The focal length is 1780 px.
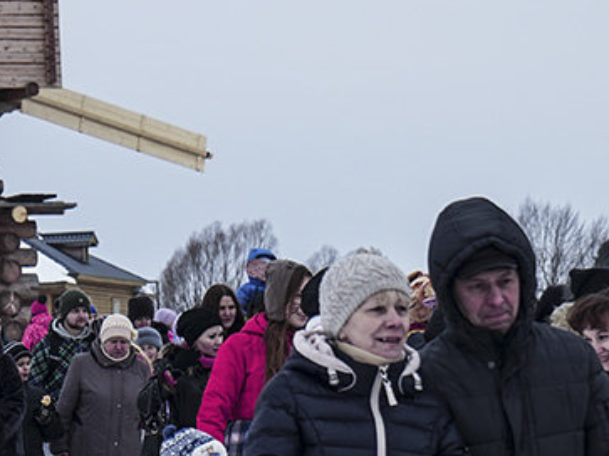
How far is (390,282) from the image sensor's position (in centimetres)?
510

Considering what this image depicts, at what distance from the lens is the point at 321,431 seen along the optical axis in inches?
193

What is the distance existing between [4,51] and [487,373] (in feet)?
70.2

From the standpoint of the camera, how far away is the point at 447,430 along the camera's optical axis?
501 cm

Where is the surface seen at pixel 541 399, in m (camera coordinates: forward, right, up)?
(5.13, 0.67, -0.49)

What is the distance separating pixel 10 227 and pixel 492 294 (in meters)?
22.7

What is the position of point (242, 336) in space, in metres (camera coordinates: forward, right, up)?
(8.69, -0.30, -0.53)

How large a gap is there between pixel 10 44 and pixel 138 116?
5239 millimetres

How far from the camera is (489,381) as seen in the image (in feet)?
16.8

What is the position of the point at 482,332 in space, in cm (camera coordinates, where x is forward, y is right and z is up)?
(516, 51, -30)

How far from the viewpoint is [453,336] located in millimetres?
5223

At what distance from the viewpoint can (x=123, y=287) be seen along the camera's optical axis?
6563 centimetres

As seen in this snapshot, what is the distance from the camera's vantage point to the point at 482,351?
5.16 m

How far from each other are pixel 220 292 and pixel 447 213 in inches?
274

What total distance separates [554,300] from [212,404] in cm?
235

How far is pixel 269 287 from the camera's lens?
8500mm

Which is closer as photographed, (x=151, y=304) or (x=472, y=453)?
(x=472, y=453)

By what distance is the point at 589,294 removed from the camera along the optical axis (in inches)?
323

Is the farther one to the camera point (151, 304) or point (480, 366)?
point (151, 304)

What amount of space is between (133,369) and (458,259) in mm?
7916

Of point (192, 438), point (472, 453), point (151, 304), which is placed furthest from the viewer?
point (151, 304)

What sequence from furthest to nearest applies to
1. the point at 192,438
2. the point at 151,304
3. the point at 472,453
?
the point at 151,304 → the point at 192,438 → the point at 472,453
